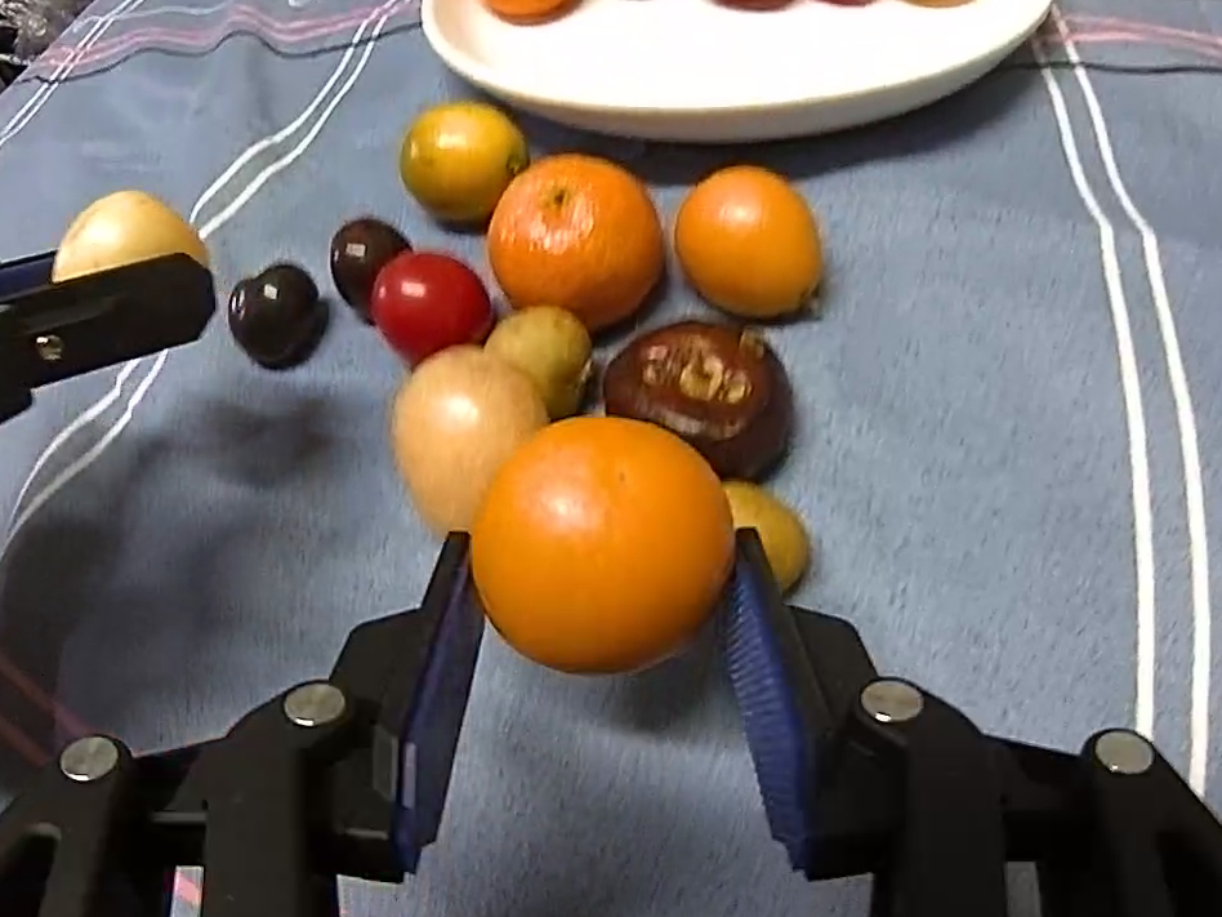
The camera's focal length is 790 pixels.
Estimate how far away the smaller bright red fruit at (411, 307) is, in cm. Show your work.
True span ≈ 3.1 cm
Edges: (372, 321), (482, 283)
Span in the image = sqrt((482 - 372)^2 + (321 - 283)^2) = 116 px
Distance = focal length * true span / span in the image = 790 * 3.1 / 116 = 21.1 cm
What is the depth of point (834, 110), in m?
0.213
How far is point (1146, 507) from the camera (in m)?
0.144
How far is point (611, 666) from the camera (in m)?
0.103
